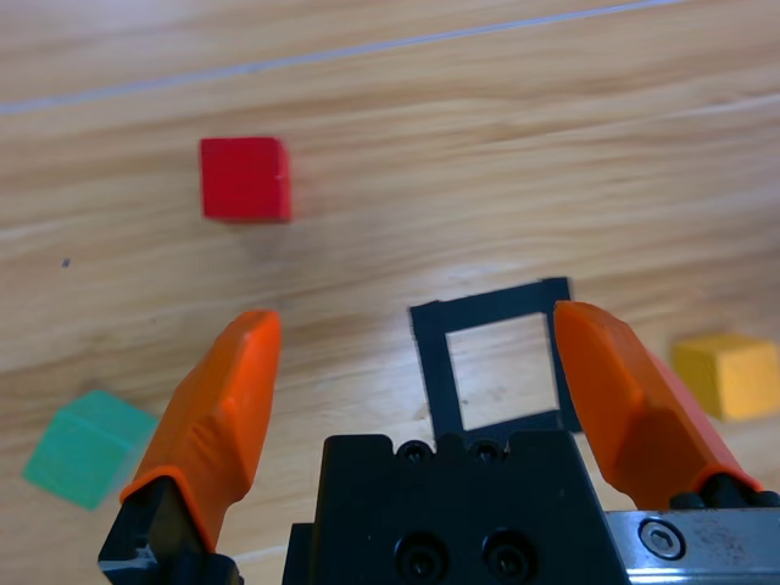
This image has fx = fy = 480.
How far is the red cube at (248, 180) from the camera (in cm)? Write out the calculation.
True span ≈ 4.1 cm
Edge pixels: (201, 182), (288, 179)
Span in the image = √((288 - 201)² + (182 - 179)²) = 87 px
Distance from the camera = focal length · true span / span in the image = 480 · 4.1 / 87 = 22.6 cm
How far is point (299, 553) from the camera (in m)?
0.073
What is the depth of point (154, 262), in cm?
26.9
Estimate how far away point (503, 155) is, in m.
0.276
